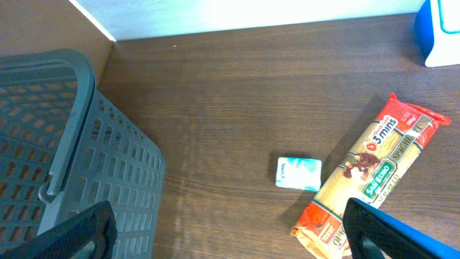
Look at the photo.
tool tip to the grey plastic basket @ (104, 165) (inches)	10
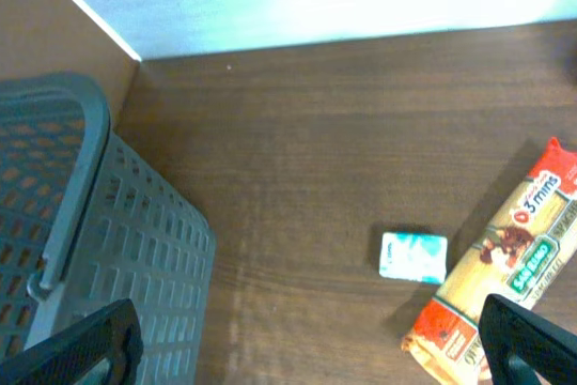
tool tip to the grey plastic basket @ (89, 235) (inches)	9
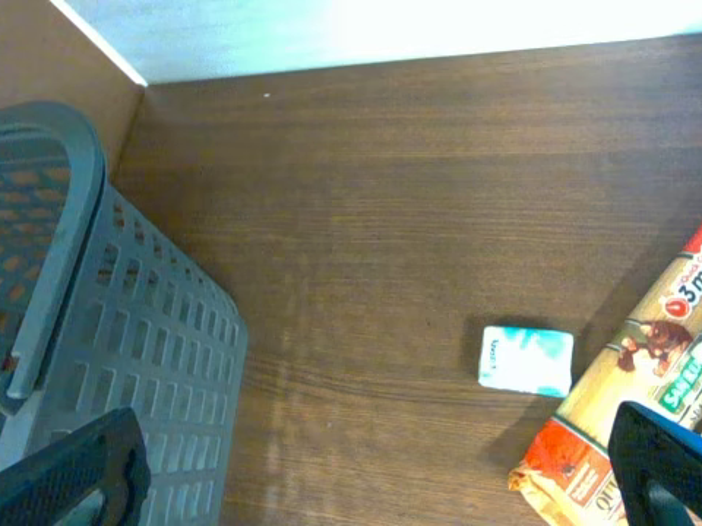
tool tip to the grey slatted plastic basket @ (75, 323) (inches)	9
